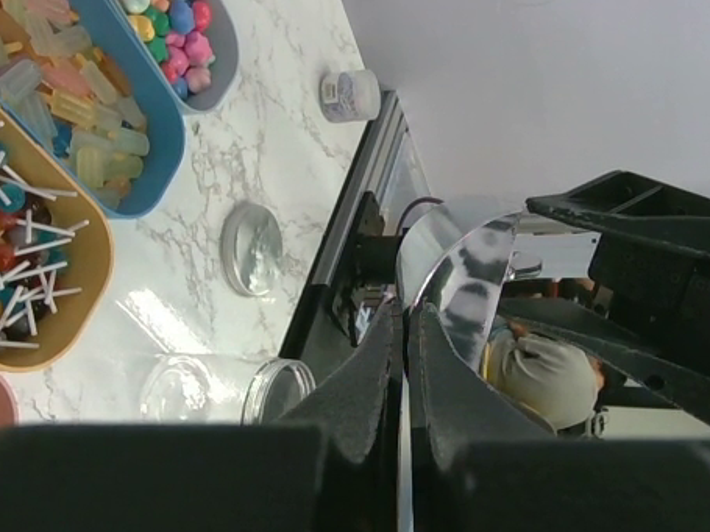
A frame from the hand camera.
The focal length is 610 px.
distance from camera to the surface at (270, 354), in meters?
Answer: 0.616 m
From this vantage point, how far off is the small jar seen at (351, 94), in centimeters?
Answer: 70.0 cm
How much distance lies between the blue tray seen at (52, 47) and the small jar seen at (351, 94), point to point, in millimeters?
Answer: 388 mm
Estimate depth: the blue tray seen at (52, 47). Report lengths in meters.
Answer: 0.360 m
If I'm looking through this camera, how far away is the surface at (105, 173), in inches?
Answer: 15.6 in
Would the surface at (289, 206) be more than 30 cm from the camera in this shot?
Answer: Yep
